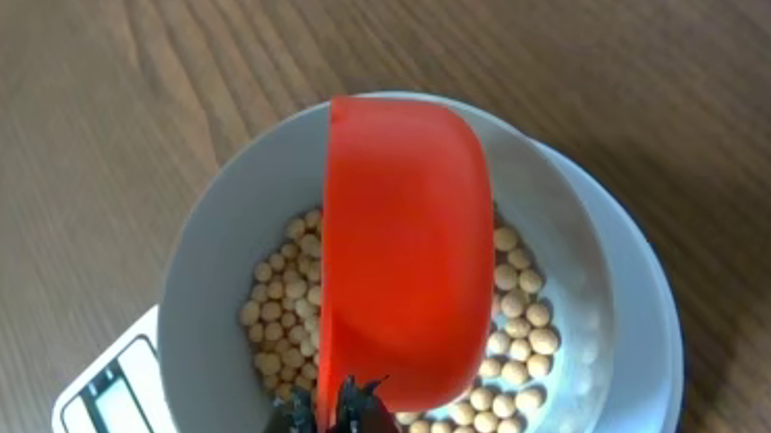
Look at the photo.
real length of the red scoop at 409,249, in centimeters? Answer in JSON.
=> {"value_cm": 5.8}
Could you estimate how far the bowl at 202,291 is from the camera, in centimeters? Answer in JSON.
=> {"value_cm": 20.4}
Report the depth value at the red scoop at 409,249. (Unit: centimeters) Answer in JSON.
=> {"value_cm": 11.6}
